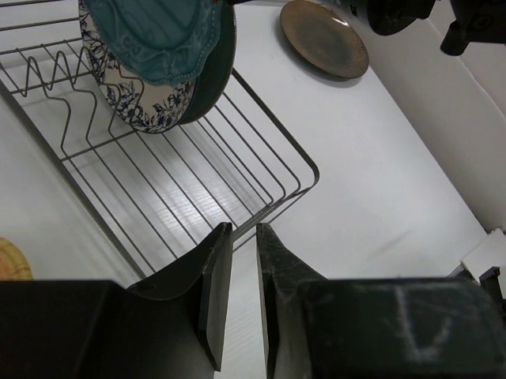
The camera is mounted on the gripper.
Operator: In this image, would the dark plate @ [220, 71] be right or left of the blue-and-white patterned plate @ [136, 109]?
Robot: Right.
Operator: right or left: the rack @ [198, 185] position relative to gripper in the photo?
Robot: Left.
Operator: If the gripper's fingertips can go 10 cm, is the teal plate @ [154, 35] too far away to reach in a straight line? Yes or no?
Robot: Yes.
